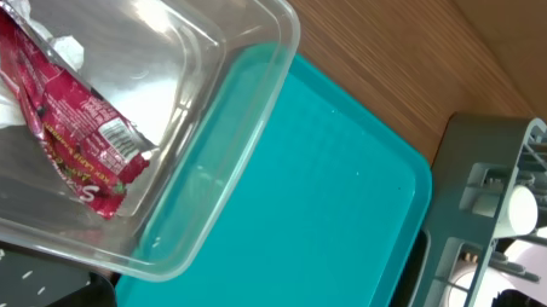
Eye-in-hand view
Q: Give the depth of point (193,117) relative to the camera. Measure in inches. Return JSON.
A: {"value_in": 12.7}
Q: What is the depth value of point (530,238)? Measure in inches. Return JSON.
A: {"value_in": 20.3}
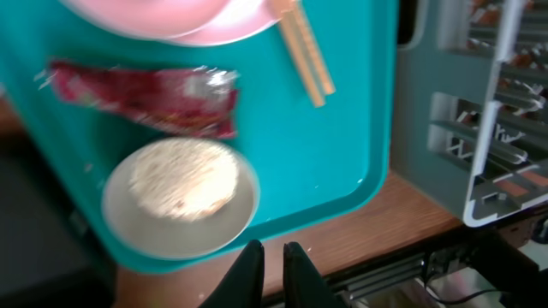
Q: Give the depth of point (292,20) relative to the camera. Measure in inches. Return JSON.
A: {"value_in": 7.9}
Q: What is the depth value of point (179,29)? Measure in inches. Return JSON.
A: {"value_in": 6.7}
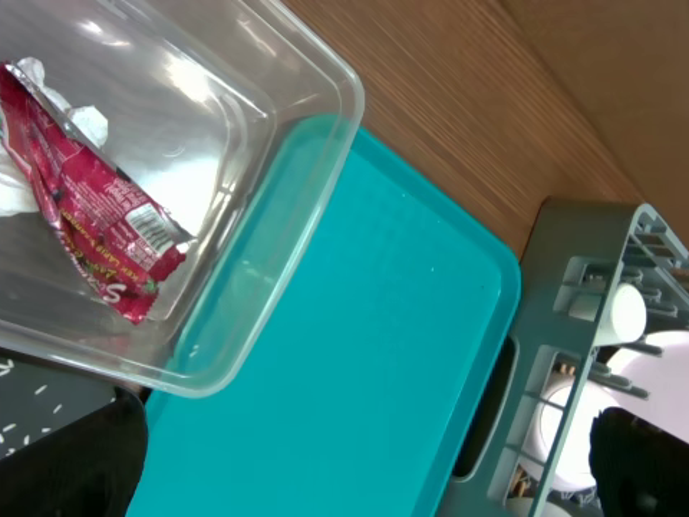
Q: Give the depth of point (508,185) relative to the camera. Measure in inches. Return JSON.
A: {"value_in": 19.0}
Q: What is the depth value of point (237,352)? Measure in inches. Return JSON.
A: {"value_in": 9.0}
